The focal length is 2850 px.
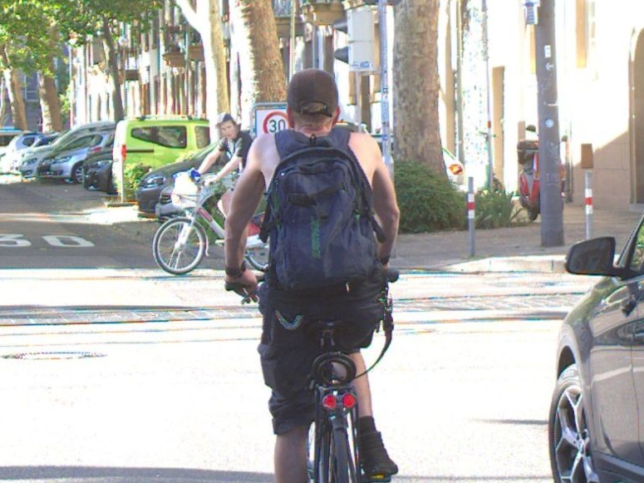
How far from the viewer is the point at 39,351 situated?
70.1 ft

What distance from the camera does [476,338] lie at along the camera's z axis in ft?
71.5

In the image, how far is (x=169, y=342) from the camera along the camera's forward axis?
22.2 meters

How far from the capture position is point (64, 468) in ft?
44.3

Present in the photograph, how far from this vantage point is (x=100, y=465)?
13.6m

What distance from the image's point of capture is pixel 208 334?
75.6ft

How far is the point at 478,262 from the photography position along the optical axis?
3395cm

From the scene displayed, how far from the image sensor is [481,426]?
15.5 metres
